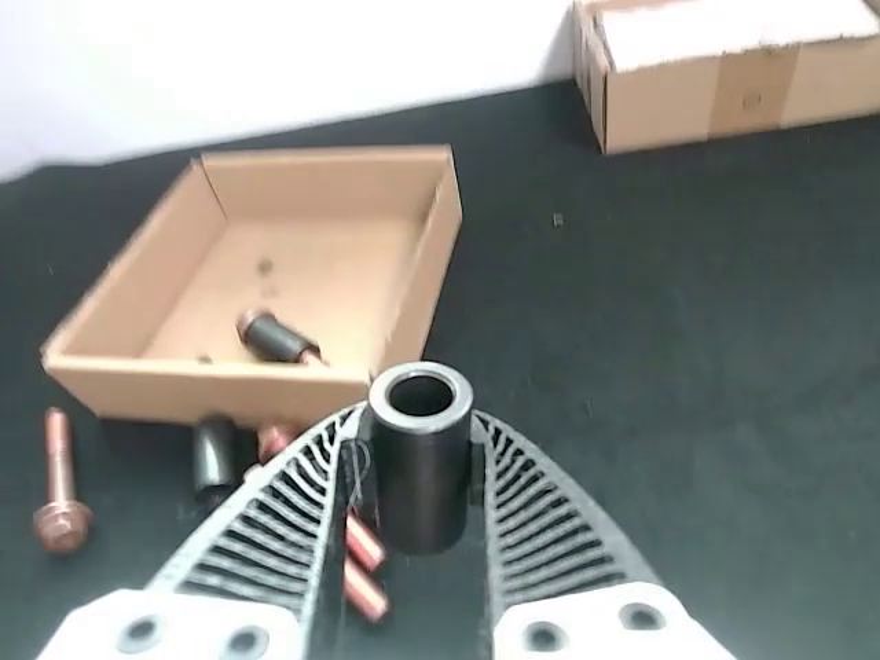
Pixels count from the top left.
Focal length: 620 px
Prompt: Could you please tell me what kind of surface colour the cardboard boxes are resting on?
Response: A dark, blackish surface

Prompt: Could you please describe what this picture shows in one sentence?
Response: A gripper with ribbed fingers holds a black cylindrical sleeve above a dark surface, with copper-coloured bolts, other black sleeves and cardboard boxes around it.

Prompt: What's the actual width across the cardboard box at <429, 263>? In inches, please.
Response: 6.6

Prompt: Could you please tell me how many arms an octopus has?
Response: Eight arms

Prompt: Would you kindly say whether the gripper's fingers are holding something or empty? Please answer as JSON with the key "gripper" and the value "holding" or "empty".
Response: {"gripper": "holding"}

